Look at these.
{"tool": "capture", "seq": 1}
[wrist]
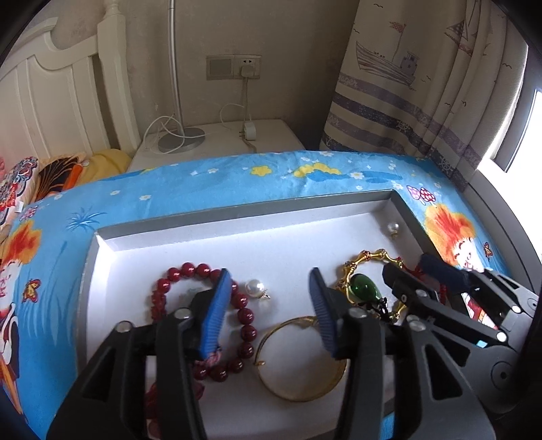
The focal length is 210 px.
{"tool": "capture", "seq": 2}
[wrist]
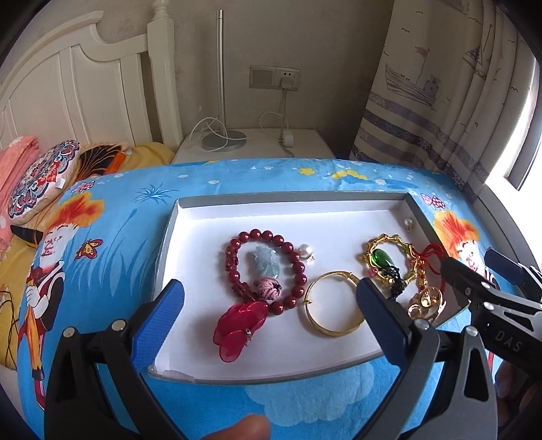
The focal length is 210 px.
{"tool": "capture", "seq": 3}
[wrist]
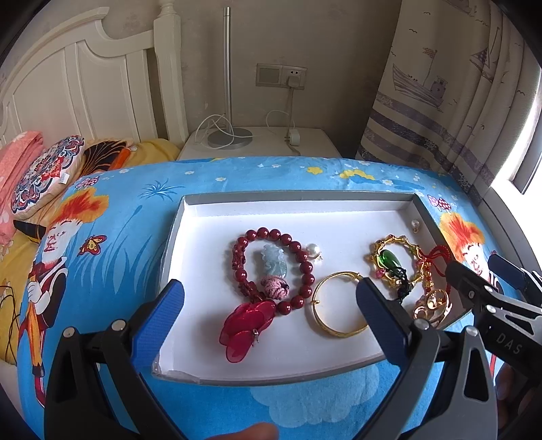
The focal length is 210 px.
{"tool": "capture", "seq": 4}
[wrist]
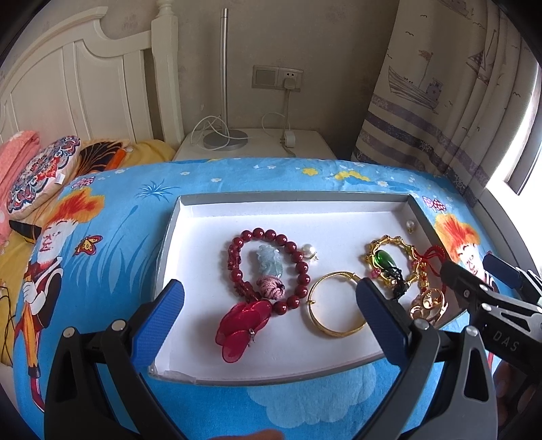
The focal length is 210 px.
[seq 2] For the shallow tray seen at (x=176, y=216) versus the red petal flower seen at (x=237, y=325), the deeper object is the shallow tray.
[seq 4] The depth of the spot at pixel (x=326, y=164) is 0.309 m.
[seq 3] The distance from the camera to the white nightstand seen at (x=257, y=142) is 0.641 m.
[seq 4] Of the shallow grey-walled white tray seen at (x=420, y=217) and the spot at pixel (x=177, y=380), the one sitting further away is the shallow grey-walled white tray seen at (x=420, y=217).
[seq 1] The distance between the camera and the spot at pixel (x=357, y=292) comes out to 0.142 m.
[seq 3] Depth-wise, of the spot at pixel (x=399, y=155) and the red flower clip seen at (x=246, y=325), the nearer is the red flower clip seen at (x=246, y=325).
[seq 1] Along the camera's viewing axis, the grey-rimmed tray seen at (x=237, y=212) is 0.163 m out.
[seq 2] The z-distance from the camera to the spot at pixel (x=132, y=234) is 0.202 m.
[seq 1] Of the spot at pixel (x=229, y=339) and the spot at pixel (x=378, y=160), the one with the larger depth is the spot at pixel (x=378, y=160).
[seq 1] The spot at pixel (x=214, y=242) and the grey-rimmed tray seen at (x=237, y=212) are 0.033 m apart.
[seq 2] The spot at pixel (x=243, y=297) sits 0.163 m from the camera.
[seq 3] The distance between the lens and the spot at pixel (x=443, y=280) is 0.169 m.
